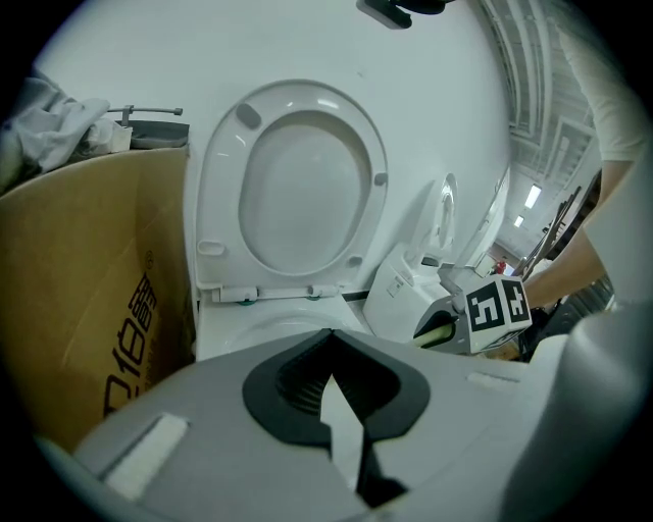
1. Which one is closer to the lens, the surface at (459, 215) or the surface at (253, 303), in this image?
The surface at (253, 303).
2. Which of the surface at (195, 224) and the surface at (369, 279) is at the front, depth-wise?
The surface at (195, 224).
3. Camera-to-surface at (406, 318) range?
Approx. 27.6 inches.
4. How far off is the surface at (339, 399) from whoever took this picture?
Approx. 12.0 inches.
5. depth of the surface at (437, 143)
Approx. 22.9 inches.
